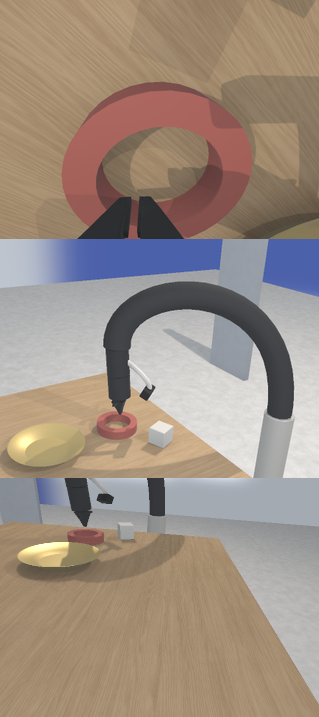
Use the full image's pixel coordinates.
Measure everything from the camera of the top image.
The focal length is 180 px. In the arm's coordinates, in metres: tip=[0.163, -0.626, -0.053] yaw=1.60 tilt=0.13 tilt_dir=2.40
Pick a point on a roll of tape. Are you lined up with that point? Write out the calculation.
Roll of tape: at (149, 113)
Spot straight below the gripper: (135, 157)
Offset right in the image ≈ 0.009 m
Offset up in the image ≈ 0.039 m
Image right, in the arm's axes = (cos(yaw), sin(yaw)) = (cos(1.60), sin(1.60)) = (-0.029, 1.000)
Image up, in the arm's axes = (-sin(yaw), cos(yaw)) = (-1.000, -0.029)
Move = offset right × image right + offset up × image up = 0.009 × (-0.029, 1.000) + 0.039 × (-1.000, -0.029) = (-0.039, 0.008) m
Goal = tip + move = (0.163, -0.626) + (-0.039, 0.008) = (0.124, -0.618) m
Length of the move = √((-0.039)² + 0.008²) = 0.040 m
Lined up (within 0.02 m)? 0.040 ≥ 0.02, so no
